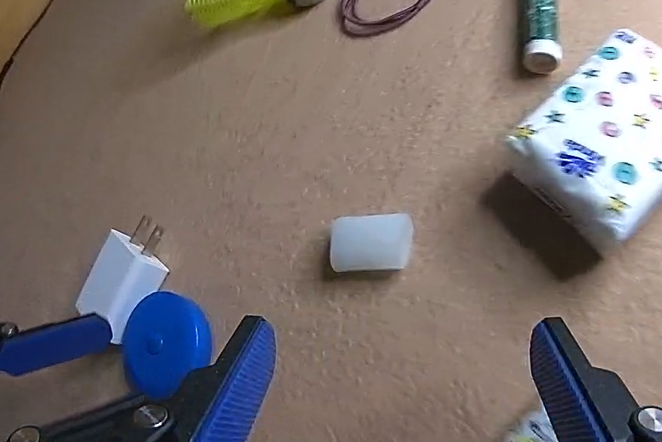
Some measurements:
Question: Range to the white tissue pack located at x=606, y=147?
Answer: Approximately 14.4 centimetres.

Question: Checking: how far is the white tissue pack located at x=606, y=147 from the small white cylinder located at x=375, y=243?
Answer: approx 9.0 centimetres

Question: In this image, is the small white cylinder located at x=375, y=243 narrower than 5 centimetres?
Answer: yes

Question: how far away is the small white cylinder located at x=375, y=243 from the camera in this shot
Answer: About 17.3 centimetres.

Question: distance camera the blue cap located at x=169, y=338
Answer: 18.0 centimetres or so.

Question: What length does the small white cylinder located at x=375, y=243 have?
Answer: Approximately 3.1 centimetres.

